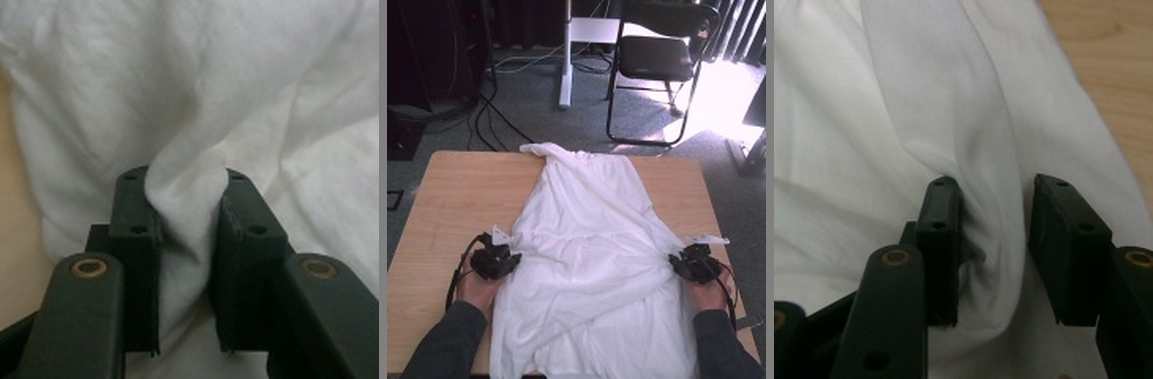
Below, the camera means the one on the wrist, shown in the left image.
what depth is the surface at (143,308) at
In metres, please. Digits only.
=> 0.079
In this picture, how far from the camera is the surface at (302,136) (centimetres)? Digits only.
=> 13.1
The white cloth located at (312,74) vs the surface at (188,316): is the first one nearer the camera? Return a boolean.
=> False
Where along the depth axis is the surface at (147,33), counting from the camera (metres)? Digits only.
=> 0.106
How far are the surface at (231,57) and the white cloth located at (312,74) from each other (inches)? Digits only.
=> 1.7
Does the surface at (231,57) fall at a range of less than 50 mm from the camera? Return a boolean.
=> False
